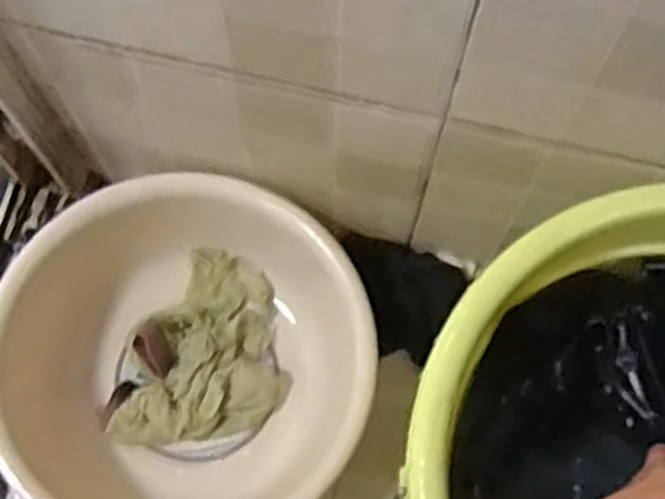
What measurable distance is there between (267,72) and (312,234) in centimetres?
19.0

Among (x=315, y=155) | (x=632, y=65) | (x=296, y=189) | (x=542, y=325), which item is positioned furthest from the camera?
(x=296, y=189)

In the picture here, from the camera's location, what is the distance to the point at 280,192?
742mm

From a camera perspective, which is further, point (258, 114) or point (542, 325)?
point (258, 114)

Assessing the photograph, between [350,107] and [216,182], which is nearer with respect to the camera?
[350,107]

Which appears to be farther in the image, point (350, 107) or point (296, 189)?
point (296, 189)

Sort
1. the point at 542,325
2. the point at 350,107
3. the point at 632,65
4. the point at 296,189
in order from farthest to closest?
the point at 296,189 → the point at 350,107 → the point at 542,325 → the point at 632,65

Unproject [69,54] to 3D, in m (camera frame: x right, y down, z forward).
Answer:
(-0.190, -0.140, 0.620)

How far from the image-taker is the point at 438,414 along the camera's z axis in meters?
0.479

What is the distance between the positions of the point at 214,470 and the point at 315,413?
0.361ft

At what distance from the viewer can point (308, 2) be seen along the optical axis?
1.595ft

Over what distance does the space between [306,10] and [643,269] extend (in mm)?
284

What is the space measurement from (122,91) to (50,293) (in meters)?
0.201

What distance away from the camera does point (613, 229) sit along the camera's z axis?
0.522m

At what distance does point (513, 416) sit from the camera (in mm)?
530

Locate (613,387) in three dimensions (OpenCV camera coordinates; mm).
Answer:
(181, 89, 537)

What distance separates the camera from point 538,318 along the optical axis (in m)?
0.535

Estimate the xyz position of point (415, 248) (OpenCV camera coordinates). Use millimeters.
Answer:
(79, -1, 805)

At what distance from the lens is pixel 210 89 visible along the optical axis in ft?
2.010

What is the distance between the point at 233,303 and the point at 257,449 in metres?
0.139

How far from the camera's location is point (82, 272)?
0.747 meters

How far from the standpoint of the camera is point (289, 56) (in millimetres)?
543

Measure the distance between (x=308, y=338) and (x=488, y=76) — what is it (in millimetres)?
338
